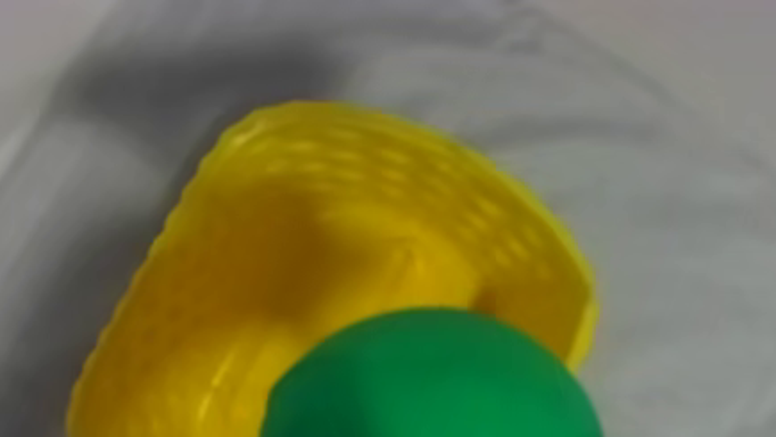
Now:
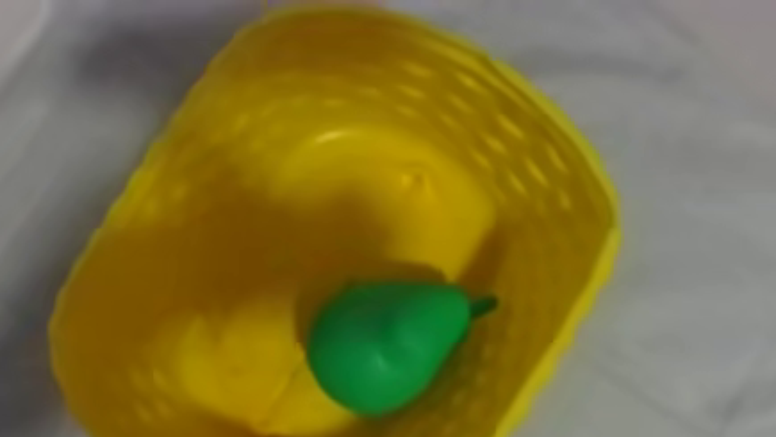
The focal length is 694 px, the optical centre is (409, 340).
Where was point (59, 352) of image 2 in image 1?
out of view
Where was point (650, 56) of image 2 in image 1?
[628, 114]
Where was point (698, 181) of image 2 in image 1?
[681, 235]
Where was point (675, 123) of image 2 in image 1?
[656, 180]
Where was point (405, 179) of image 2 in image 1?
[397, 253]
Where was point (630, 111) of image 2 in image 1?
[611, 171]
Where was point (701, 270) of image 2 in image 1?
[687, 322]
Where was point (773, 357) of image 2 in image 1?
[761, 401]
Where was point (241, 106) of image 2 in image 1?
[234, 197]
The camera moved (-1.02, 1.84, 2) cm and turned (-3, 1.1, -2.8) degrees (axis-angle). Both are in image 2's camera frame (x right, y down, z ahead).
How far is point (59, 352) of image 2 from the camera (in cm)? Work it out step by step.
Match in image 1: out of view, so can't triangulate
Depth by eye ≈ 26.7 cm
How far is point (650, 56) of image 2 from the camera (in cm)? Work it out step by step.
Match in image 1: (628, 114)
Lens distortion: too large to triangulate
Depth by eye ≈ 40.6 cm
